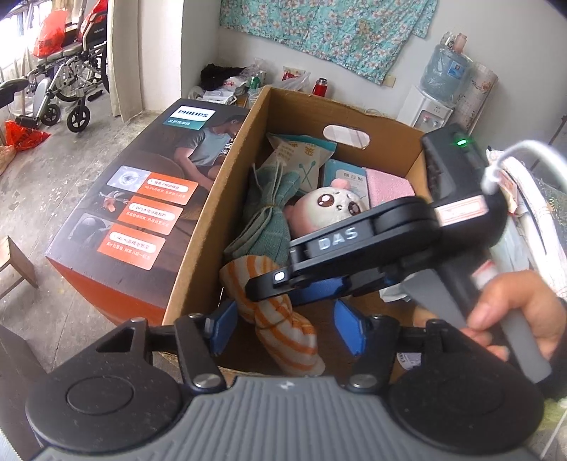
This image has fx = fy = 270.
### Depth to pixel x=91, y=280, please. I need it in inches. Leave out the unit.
12.3

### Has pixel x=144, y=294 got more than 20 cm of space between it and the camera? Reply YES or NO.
YES.

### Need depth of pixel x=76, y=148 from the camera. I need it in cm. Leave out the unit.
106.0

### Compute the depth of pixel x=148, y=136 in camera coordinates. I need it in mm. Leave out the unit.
538

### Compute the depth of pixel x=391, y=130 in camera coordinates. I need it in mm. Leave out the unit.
393

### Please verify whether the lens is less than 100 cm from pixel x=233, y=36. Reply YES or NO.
NO.

